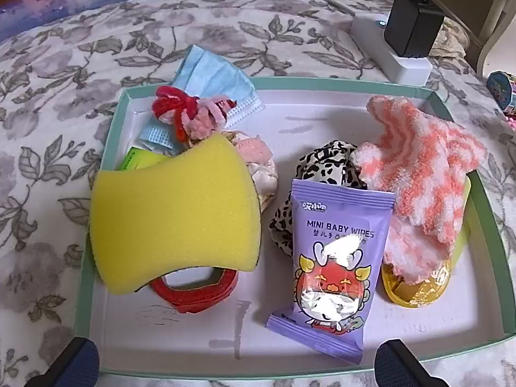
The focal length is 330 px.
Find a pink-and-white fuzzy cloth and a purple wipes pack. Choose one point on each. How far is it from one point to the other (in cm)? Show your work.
Pink-and-white fuzzy cloth: pixel (422, 158), depth: about 17.0 cm
Purple wipes pack: pixel (340, 226), depth: about 18.0 cm
Difference across the image: about 6.5 cm
Depth difference = 18.0 - 17.0 = 1.0 cm
Straight-line distance = sqrt(difference across the image^2 + depth difference^2) = sqrt(6.5^2 + 1.0^2) = 6.6 cm
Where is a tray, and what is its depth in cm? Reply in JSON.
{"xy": [142, 339], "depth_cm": 20.2}
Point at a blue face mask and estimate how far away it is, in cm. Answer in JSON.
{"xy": [205, 74], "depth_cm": 23.1}
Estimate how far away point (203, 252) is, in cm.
16.4
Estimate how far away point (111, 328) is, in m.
0.205
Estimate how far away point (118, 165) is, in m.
0.245
